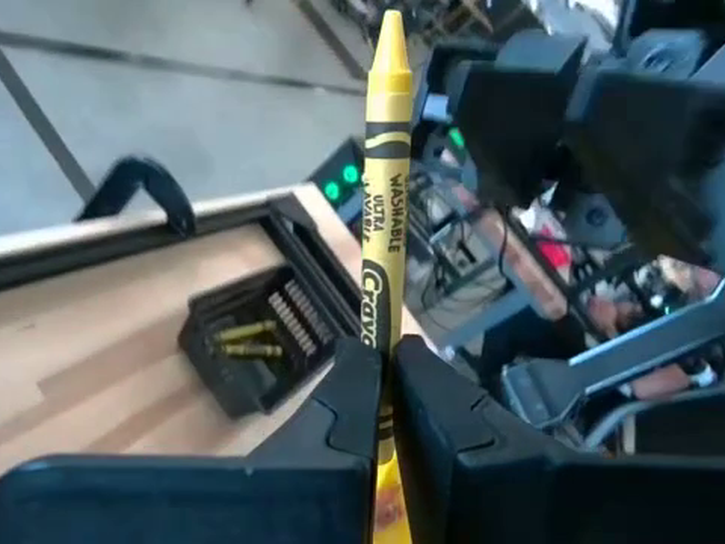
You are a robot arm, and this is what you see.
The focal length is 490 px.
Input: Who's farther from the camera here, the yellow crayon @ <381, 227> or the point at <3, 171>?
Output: point at <3, 171>
